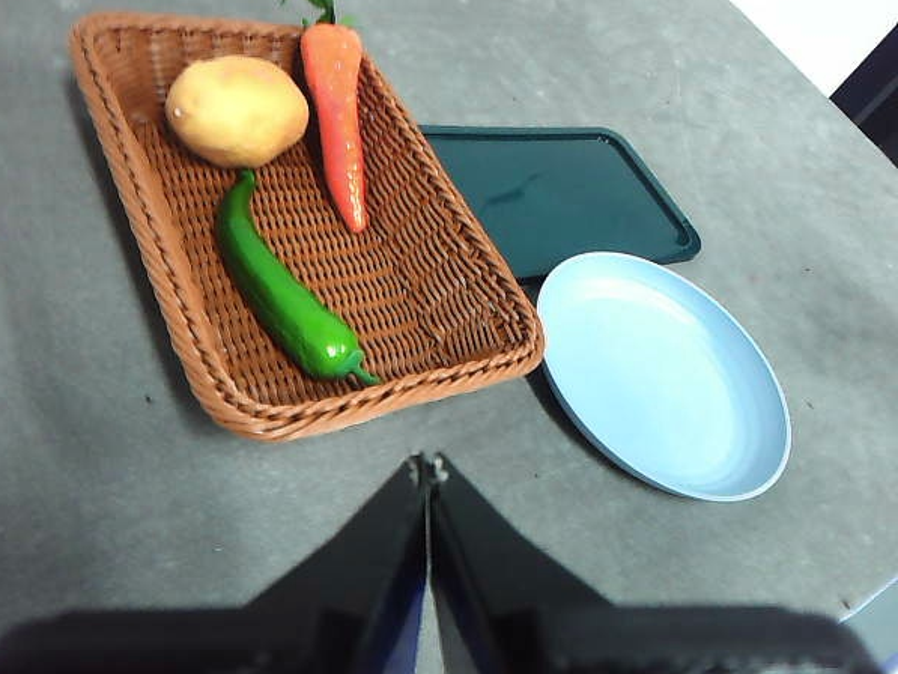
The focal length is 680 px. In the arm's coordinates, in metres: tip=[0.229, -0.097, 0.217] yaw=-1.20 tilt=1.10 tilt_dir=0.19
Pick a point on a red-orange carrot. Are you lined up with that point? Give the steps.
Red-orange carrot: at (331, 47)
Where the gripper would land if lowered straight down: below the picture
Error right in the picture ≈ -0.028 m
Error up in the picture ≈ 0.365 m
Picture right, in the arm's axes = (cos(yaw), sin(yaw)) = (cos(-1.20), sin(-1.20)) = (0.362, -0.932)
Picture up, in the arm's axes = (-sin(yaw), cos(yaw)) = (0.932, 0.362)
Move = error right × picture right + error up × picture up = -0.028 × (0.362, -0.932) + 0.365 × (0.932, 0.362) = (0.330, 0.158) m
Target = tip + move = (0.229, -0.097) + (0.330, 0.158) = (0.559, 0.061) m
Distance to move = √(0.330² + 0.158²) = 0.366 m
Lined up (within 0.02 m)? 0.366 ≥ 0.02, so no
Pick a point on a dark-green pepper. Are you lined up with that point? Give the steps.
Dark-green pepper: at (318, 340)
Where the gripper would land if lowered straight down: below the picture
Error right in the picture ≈ -0.005 m
Error up in the picture ≈ 0.159 m
Picture right, in the arm's axes = (cos(yaw), sin(yaw)) = (cos(-1.20), sin(-1.20)) = (0.362, -0.932)
Picture up, in the arm's axes = (-sin(yaw), cos(yaw)) = (0.932, 0.362)
Move = error right × picture right + error up × picture up = -0.005 × (0.362, -0.932) + 0.159 × (0.932, 0.362) = (0.146, 0.062) m
Target = tip + move = (0.229, -0.097) + (0.146, 0.062) = (0.375, -0.035) m
Distance to move = √(0.146² + 0.062²) = 0.159 m
Lined up (within 0.02 m)? 0.159 ≥ 0.02, so no
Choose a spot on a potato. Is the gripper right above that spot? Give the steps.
Potato: at (238, 110)
Where the gripper would land if lowered straight down: below the picture
Error right in the picture ≈ -0.071 m
Error up in the picture ≈ 0.292 m
Picture right, in the arm's axes = (cos(yaw), sin(yaw)) = (cos(-1.20), sin(-1.20)) = (0.362, -0.932)
Picture up, in the arm's axes = (-sin(yaw), cos(yaw)) = (0.932, 0.362)
Move = error right × picture right + error up × picture up = -0.071 × (0.362, -0.932) + 0.292 × (0.932, 0.362) = (0.246, 0.172) m
Target = tip + move = (0.229, -0.097) + (0.246, 0.172) = (0.475, 0.075) m
Distance to move = √(0.246² + 0.172²) = 0.300 m
Lined up (within 0.02 m)? 0.300 ≥ 0.02, so no
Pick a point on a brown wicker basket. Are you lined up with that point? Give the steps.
Brown wicker basket: at (435, 306)
Where the gripper would land if lowered straight down: below the picture
Error right in the picture ≈ 0.066 m
Error up in the picture ≈ 0.221 m
Picture right, in the arm's axes = (cos(yaw), sin(yaw)) = (cos(-1.20), sin(-1.20)) = (0.362, -0.932)
Picture up, in the arm's axes = (-sin(yaw), cos(yaw)) = (0.932, 0.362)
Move = error right × picture right + error up × picture up = 0.066 × (0.362, -0.932) + 0.221 × (0.932, 0.362) = (0.230, 0.018) m
Target = tip + move = (0.229, -0.097) + (0.230, 0.018) = (0.459, -0.079) m
Distance to move = √(0.230² + 0.018²) = 0.231 m
Lined up (within 0.02 m)? 0.231 ≥ 0.02, so no
